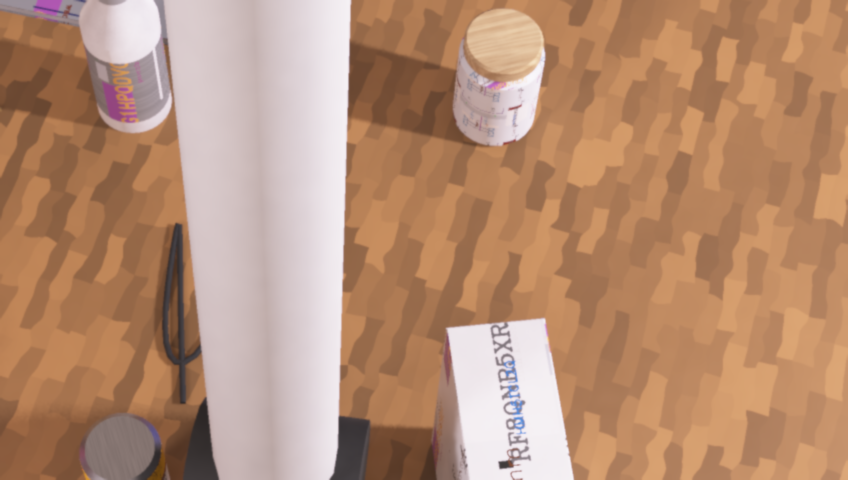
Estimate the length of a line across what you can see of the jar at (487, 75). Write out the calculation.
Actual size ≈ 6.4 cm
Endpoints: (457, 71), (539, 82)
Apparent size = sqrt((539 - 457)^2 + (82 - 71)^2) = 83 px
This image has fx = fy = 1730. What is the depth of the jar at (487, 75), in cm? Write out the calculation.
Distance from the camera = focal length * actual size / apparent size = 1730 * 6.4 / 83 = 133.4 cm
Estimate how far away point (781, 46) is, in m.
1.460
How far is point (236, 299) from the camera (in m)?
0.835
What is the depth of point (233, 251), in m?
0.799
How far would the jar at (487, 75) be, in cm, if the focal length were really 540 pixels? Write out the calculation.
Distance from the camera = focal length * actual size / apparent size = 540 * 6.4 / 83 = 41.6 cm
